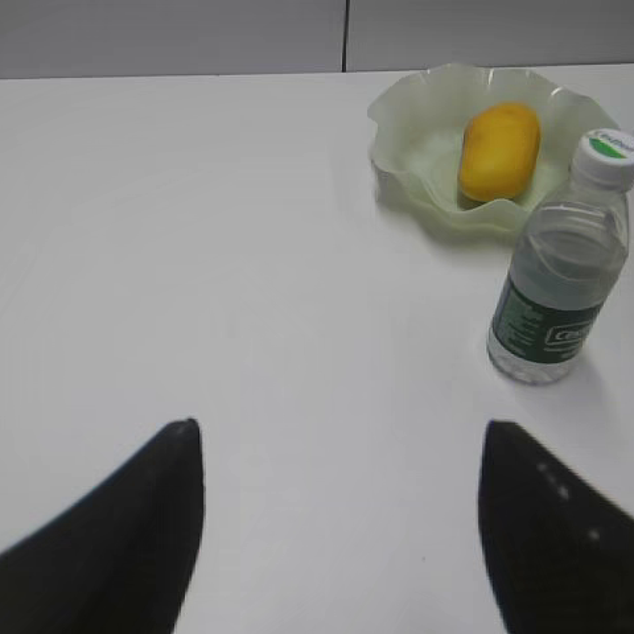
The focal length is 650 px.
Prompt: Of the statements the mango is nearer or the bottle @ x=569, y=256 is nearer, regarding closeness to the lens, which one holds?
Response: The bottle is nearer

Prompt: If the image is revealed gradually from the bottom up, which of the mango or the bottle @ x=569, y=256 appears last?
Response: The mango

Prompt: When rendering a z-buffer whose values increase with distance from the camera, which has the larger value, the bottle @ x=569, y=256 or the mango?
Response: The mango

Prompt: After applying np.flipud to the image, which would appear higher, the mango or the bottle @ x=569, y=256?
Response: The bottle

